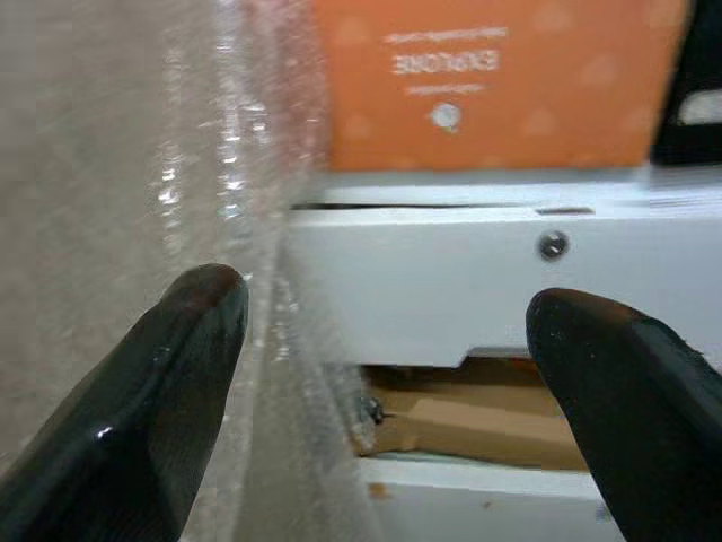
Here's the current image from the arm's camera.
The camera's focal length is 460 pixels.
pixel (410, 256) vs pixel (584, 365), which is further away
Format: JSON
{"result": "pixel (410, 256)"}
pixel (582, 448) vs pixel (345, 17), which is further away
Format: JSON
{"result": "pixel (345, 17)"}
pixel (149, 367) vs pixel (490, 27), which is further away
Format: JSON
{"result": "pixel (490, 27)"}
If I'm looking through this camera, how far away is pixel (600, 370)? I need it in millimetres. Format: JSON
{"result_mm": 76}
